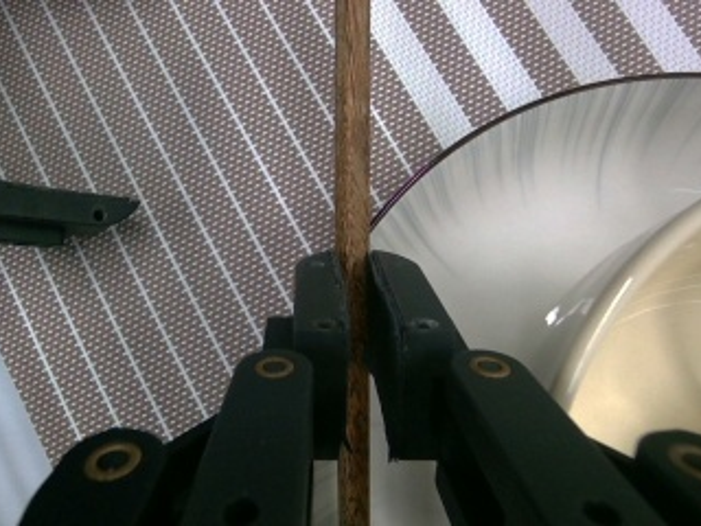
Guess how far the spot at (165, 224) is from the lens.
[1] 88 mm
[2] 146 mm
Answer:
2
Out of the thin brown wooden chopstick at (353, 132) and the round white ceramic bowl at (686, 312), which one is the farther away?
[1] the round white ceramic bowl
[2] the thin brown wooden chopstick
Answer:
1
Say whether the spot at (575, 360) sits closer to the lens than the spot at (95, 27) does.
[1] Yes
[2] No
Answer:
1
For this image, is the camera closer to the spot at (662, 123) or not, when compared with the spot at (97, 145)?
[1] No
[2] Yes
Answer:
2
Need depth of the spot at (163, 353) from the camera.
[1] 219 mm
[2] 92 mm
[3] 339 mm
[4] 142 mm
Answer:
4
Compute the depth of the spot at (331, 288) in camera coordinates.
[1] 50 mm
[2] 16 mm
[3] 28 mm
[4] 88 mm
Answer:
4
How far is the spot at (97, 145) located from the thin brown wooden chopstick at (353, 132)?
[1] 102 mm
[2] 174 mm
[3] 60 mm
[4] 35 mm
Answer:
1
